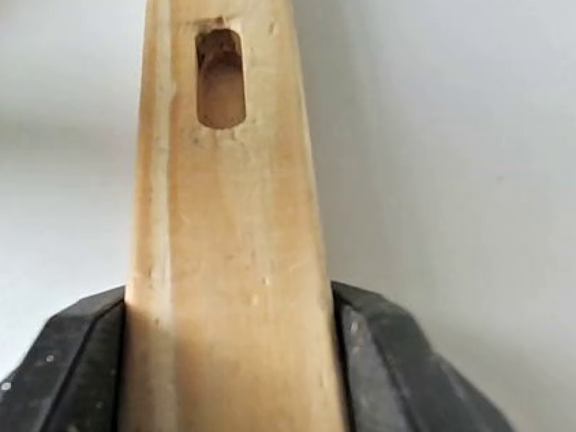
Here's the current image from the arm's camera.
Order the spot at 406,181 and the spot at 239,207 by distance to the camera: which is closest?
the spot at 239,207
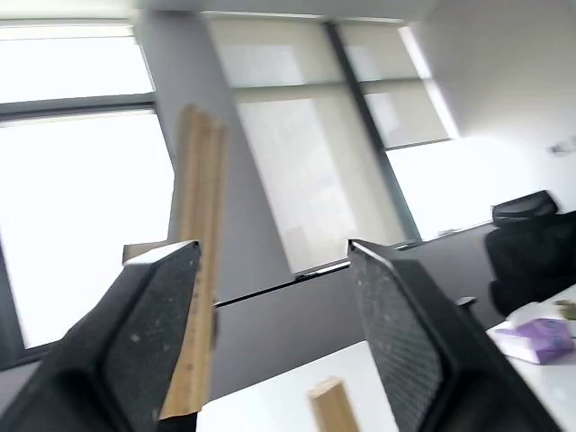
Order the spot at 248,404 and the spot at 281,201 by distance to the camera: which is closest?
the spot at 248,404
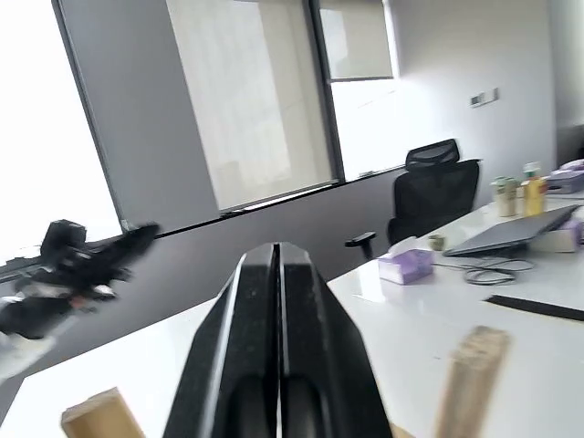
Order the spot at 88,75 and the spot at 513,203 by distance to the camera: which is closest?
the spot at 513,203
